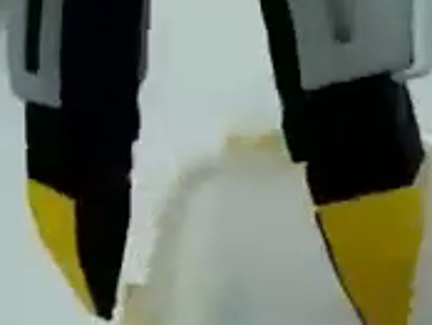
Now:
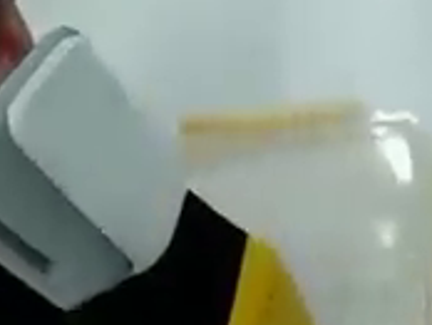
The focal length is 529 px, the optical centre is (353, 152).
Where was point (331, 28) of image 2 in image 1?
hidden
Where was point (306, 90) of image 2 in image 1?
hidden
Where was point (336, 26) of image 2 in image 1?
hidden
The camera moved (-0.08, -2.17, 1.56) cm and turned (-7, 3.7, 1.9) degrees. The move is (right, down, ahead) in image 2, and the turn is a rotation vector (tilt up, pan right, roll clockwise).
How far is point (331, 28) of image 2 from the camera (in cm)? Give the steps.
Same point in image 1: hidden, so can't triangulate
Depth by eye ~ 28.7 cm
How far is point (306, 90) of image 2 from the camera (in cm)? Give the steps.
Same point in image 1: hidden, so can't triangulate
Depth by eye ~ 26.6 cm
